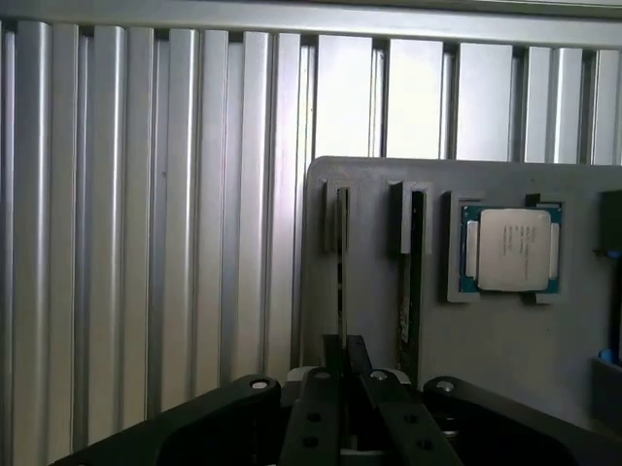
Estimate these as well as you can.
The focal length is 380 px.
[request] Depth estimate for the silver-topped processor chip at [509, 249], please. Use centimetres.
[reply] about 19.2 cm
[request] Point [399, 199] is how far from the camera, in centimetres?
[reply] about 18.8 cm
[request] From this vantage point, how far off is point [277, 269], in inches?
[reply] about 8.3 in
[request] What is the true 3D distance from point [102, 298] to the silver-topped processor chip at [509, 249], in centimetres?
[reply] about 21.6 cm
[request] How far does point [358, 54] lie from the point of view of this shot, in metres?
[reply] about 0.210 m
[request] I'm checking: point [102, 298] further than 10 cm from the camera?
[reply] yes
